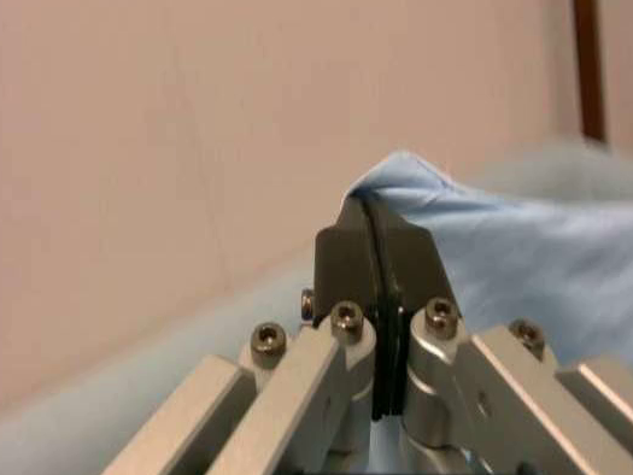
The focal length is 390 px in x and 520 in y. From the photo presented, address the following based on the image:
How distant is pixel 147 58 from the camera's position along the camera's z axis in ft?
1.367

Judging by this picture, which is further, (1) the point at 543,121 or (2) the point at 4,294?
(1) the point at 543,121

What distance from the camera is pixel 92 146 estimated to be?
0.398m

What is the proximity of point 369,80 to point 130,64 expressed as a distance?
0.962 feet

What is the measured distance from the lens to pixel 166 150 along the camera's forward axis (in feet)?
1.403

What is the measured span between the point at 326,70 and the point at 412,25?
0.504 feet

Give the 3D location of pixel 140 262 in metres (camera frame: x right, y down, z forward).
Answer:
(-0.189, 0.020, 0.425)

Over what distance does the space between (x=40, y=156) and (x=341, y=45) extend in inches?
13.84

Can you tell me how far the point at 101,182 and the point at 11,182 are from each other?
75 mm

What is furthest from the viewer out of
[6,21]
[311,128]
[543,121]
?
[543,121]

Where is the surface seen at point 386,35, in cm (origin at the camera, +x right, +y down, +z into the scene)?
(9.8, -21.1, 53.6)

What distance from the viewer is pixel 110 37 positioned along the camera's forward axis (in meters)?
0.401

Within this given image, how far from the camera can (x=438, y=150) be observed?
23.08 inches

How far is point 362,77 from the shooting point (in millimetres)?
522

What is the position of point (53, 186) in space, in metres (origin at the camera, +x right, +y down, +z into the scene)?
(-0.258, -0.038, 0.387)

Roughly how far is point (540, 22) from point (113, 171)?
71.7 cm

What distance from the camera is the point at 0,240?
388mm

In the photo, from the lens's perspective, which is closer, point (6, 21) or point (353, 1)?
point (6, 21)

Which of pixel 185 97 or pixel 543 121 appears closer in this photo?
pixel 185 97

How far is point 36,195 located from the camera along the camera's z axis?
0.383m

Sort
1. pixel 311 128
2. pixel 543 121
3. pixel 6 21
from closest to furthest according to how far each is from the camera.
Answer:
1. pixel 6 21
2. pixel 311 128
3. pixel 543 121

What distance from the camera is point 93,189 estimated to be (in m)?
0.400

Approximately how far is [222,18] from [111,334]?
0.961 feet
